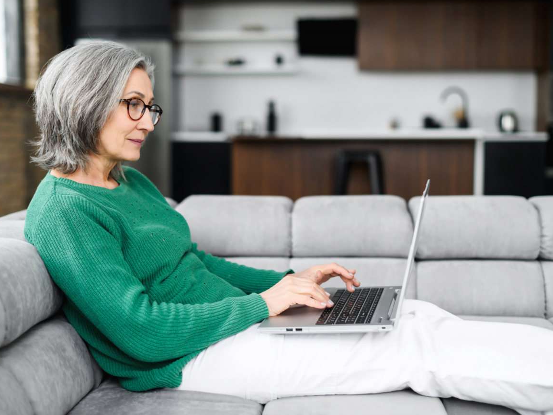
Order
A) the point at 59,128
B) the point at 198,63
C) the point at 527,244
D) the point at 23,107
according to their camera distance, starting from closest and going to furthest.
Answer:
the point at 59,128 < the point at 527,244 < the point at 23,107 < the point at 198,63

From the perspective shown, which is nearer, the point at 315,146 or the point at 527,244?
the point at 527,244

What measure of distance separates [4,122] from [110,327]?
4048 mm

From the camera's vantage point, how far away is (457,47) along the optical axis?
17.8ft

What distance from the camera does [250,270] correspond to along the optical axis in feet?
4.98

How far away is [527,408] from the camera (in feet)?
3.30

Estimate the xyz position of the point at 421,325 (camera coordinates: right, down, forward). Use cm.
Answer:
(32, 26, 111)

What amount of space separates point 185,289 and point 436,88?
17.2 feet

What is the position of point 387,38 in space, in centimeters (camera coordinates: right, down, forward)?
(121, -184, 545)

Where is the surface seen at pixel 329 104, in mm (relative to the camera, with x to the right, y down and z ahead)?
(634, -1225, 5946)

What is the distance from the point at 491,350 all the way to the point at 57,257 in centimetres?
91

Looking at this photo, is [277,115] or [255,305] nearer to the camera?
[255,305]

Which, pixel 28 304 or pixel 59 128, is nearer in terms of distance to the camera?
pixel 28 304

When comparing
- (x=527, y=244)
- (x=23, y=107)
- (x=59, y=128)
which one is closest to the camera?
(x=59, y=128)

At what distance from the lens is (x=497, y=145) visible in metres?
4.92

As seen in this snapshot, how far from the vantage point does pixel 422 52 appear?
5458mm

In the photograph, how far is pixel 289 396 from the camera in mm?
1126

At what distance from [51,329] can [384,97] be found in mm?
5313

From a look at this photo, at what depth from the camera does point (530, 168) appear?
16.3 feet

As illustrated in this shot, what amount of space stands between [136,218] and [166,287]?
0.64ft

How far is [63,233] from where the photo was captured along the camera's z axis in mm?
1010

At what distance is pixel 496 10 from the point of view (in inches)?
210

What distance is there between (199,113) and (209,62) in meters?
0.61
